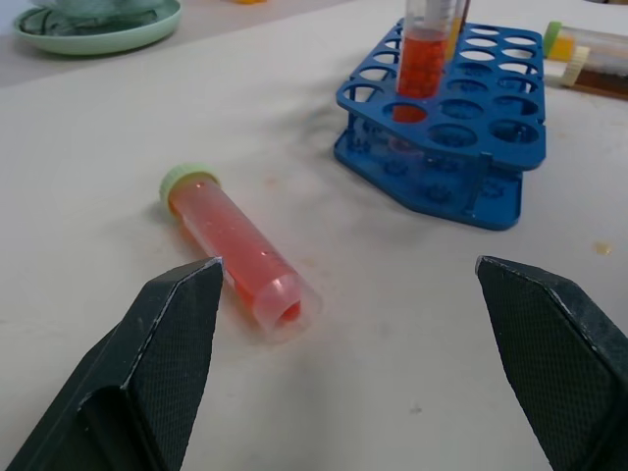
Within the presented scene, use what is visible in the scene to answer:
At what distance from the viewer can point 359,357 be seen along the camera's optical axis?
0.525ft

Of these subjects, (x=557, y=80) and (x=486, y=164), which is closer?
(x=486, y=164)

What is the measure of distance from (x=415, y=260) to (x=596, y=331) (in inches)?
5.48

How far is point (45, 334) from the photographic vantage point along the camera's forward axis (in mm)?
168

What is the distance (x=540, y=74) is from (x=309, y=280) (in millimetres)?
231

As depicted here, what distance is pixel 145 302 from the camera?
0.071 m

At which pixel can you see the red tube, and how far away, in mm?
(235, 247), 178 mm

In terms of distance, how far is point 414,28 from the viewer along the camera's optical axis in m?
0.223

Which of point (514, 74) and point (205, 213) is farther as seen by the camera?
point (514, 74)

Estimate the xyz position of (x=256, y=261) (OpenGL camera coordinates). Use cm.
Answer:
(-2.6, -1.1, -17.2)

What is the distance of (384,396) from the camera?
147mm

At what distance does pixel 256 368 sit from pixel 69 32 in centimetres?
48.5

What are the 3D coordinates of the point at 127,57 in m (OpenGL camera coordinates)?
(-0.210, 0.202, -0.427)

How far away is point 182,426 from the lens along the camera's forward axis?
0.072m

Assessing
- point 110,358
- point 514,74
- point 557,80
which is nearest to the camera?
point 110,358

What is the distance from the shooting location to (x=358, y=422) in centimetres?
14.0

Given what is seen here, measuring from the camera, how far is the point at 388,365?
15.7 cm
